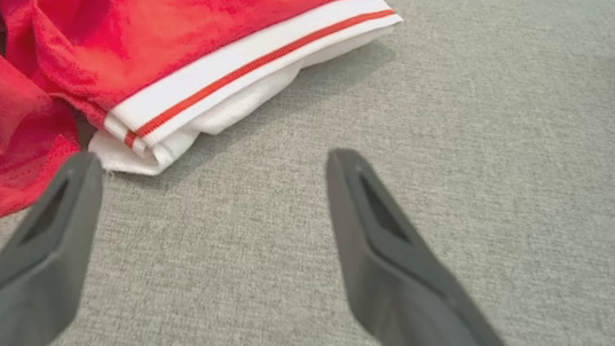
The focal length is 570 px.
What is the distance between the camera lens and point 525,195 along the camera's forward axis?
0.239 m

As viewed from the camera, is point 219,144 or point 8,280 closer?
point 8,280

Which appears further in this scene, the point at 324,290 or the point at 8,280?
the point at 324,290

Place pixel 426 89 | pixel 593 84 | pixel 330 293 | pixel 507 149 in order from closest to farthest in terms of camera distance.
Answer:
pixel 330 293 < pixel 507 149 < pixel 426 89 < pixel 593 84

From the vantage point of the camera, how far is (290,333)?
0.182 m

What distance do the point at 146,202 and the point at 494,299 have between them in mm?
122

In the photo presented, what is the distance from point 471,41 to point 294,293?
0.628 feet

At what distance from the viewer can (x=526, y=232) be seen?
8.92 inches

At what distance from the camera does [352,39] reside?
0.245m

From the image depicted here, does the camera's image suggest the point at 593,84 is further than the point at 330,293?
Yes

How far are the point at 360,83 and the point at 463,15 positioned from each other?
0.107m

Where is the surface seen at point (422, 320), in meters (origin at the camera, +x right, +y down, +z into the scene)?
(0.014, 0.019, 0.078)

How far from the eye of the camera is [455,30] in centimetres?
32.5

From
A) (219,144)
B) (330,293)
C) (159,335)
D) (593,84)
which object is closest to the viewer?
(159,335)

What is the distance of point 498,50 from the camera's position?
315mm

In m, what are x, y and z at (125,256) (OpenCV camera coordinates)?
(-0.062, 0.029, 0.188)

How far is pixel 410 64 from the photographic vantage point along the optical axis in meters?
0.292

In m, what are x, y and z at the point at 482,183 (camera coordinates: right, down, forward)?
(0.067, 0.004, 0.240)

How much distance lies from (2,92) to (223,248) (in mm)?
93

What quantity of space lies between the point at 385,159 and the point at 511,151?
0.181 ft

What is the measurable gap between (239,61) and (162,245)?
0.077 m

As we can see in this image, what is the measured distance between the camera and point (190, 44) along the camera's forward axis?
8.25 inches

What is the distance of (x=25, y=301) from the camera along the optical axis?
0.072m
